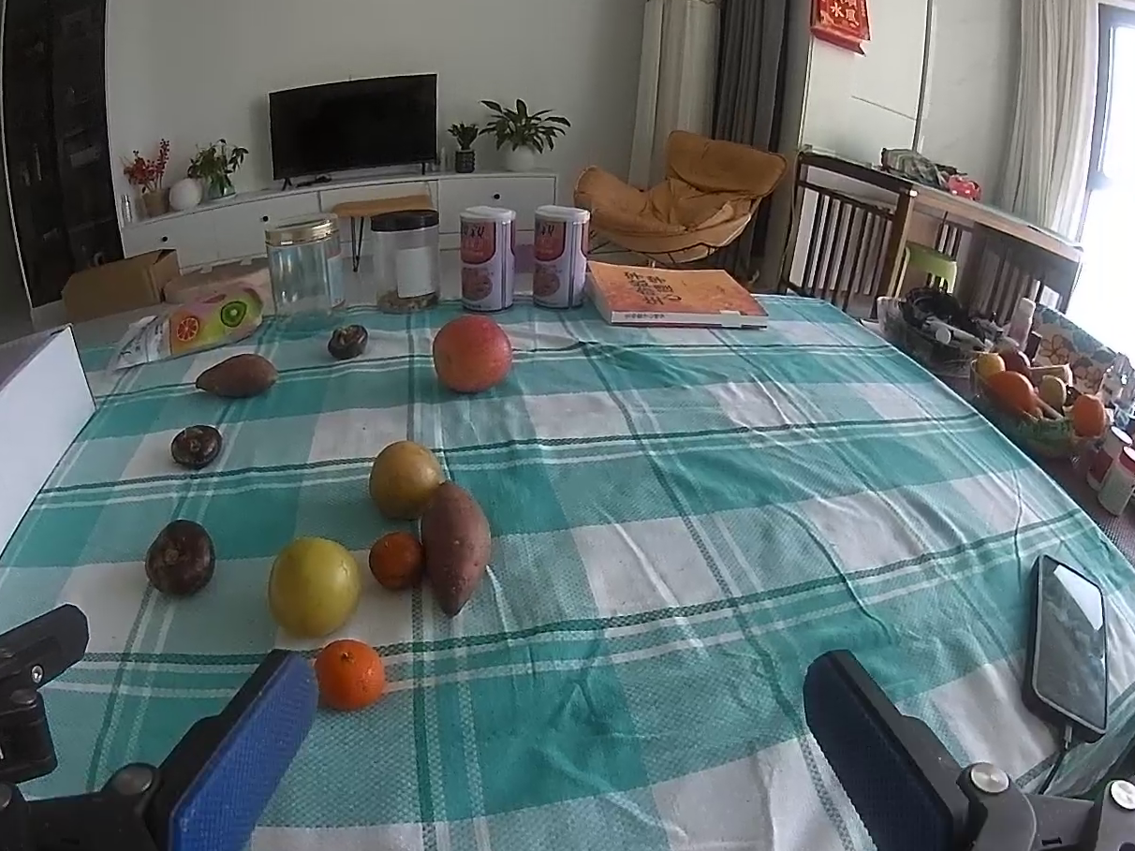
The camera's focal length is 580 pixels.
- Between the book seen at (629,293) and the big orange seen at (348,669), which is nearer the lens?
1) the big orange 2) the book
- 1) the big orange
- Wider than 2cm? I mean the sweet potato seen at (457,535).
1) No 2) Yes
- 2) Yes
- I want to know how far the snack bag seen at (223,318) is from the camera.
1) 57.1cm 2) 125.2cm
- 1) 57.1cm
- Give me the direct distance from the snack bag seen at (223,318) to the book seen at (629,293).
1) 48.6cm 2) 23.6cm 3) 16.4cm 4) 33.9cm
- 1) 48.6cm
